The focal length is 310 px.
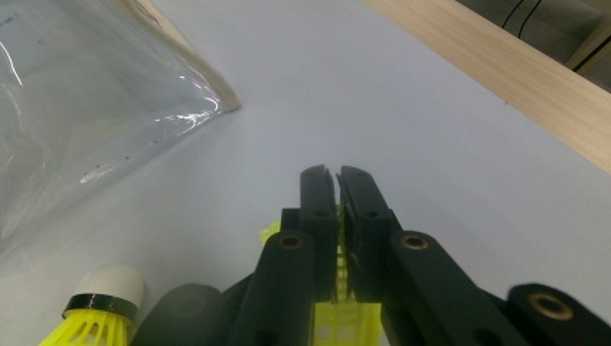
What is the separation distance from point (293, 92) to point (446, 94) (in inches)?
4.18

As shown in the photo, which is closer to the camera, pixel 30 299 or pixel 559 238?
pixel 30 299

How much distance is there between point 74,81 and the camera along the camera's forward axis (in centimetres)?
20.6

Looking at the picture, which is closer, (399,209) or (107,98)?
(399,209)

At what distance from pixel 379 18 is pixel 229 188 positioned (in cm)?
18.5

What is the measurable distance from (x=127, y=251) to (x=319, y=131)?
0.125m

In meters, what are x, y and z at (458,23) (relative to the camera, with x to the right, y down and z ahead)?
(0.142, -0.138, 0.288)

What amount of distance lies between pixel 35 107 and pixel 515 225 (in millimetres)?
296

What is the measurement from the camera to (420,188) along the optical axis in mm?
183

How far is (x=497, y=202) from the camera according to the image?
0.181 meters

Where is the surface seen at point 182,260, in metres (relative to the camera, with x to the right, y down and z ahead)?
(-0.062, 0.044, 0.158)

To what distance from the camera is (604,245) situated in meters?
0.171

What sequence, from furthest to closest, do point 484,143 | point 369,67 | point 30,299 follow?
point 369,67, point 484,143, point 30,299

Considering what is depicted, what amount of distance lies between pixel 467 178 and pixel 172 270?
173 mm

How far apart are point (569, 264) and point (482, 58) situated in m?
0.180

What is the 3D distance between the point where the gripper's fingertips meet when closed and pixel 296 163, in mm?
77

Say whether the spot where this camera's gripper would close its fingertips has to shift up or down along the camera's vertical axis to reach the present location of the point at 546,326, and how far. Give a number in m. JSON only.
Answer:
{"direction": "down", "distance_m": 0.019}

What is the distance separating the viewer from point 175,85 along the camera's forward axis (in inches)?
8.20

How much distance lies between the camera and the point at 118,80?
20.8cm

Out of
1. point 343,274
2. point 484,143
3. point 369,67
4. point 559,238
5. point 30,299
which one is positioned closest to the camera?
point 343,274

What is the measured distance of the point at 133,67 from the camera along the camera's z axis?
0.214 metres

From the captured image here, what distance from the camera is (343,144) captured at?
19.5cm

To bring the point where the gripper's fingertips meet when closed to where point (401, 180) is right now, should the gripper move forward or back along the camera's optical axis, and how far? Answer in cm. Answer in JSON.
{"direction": "forward", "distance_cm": 7.2}

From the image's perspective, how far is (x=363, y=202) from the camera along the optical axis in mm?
85

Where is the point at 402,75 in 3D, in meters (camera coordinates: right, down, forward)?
(0.070, -0.069, 0.224)

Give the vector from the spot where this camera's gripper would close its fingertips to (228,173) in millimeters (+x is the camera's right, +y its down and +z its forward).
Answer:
(-53, -6, 69)

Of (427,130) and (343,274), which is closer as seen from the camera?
(343,274)
